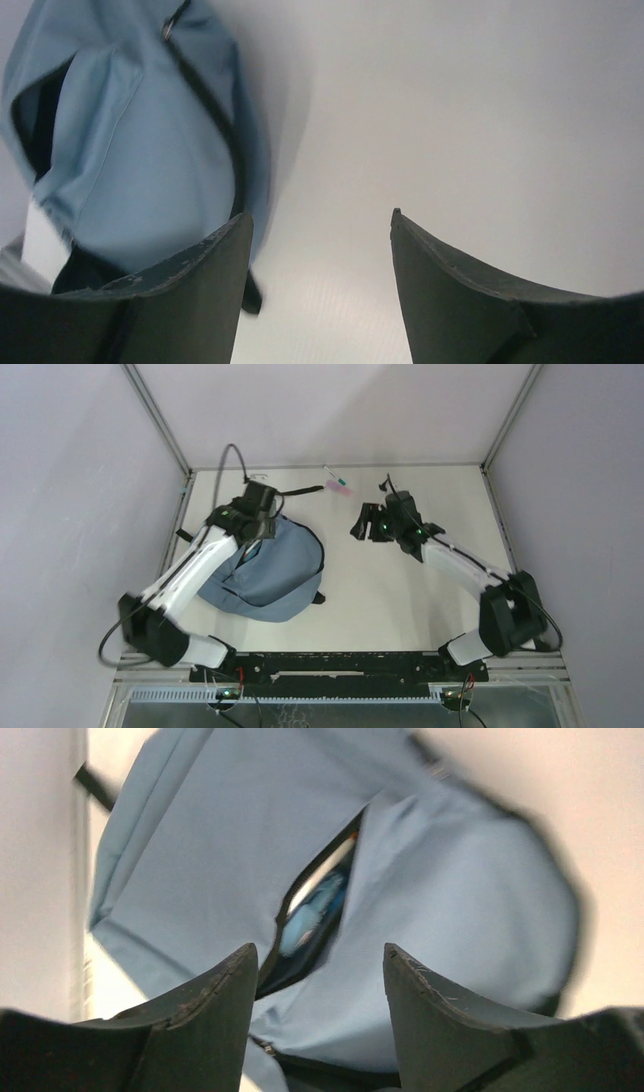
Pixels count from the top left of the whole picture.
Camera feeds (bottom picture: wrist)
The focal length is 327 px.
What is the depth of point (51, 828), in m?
0.403
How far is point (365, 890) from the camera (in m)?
0.263
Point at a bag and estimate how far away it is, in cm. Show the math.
Pixel: (197, 857)
Edges: (102, 838), (576, 940)
Span in the image = √((576 − 102)² + (940 − 838)²) = 485 px
True span ≈ 41.8 cm
Depth = focal length × true span ÷ span in the image = 327 × 41.8 ÷ 485 = 28.2 cm
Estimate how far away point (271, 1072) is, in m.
0.317
